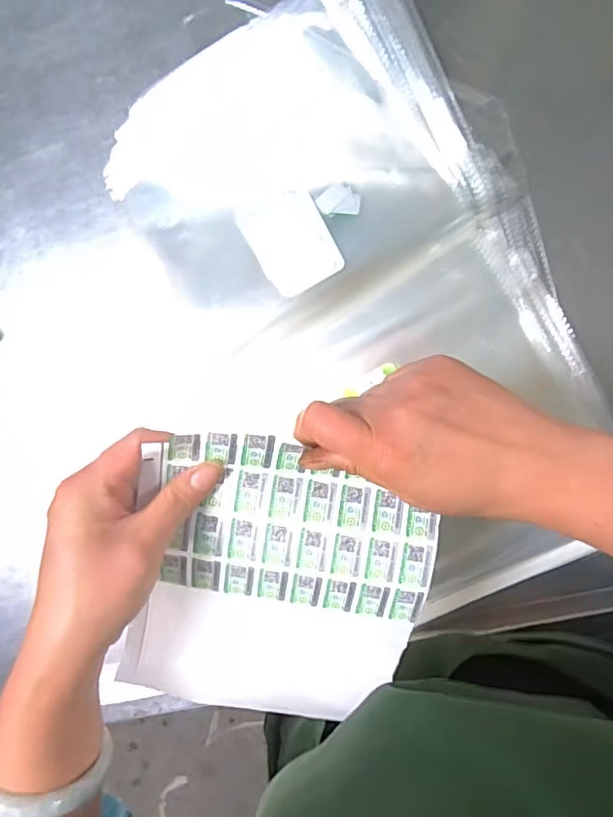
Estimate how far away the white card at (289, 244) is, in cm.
48.2
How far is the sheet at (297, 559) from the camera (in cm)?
34.3
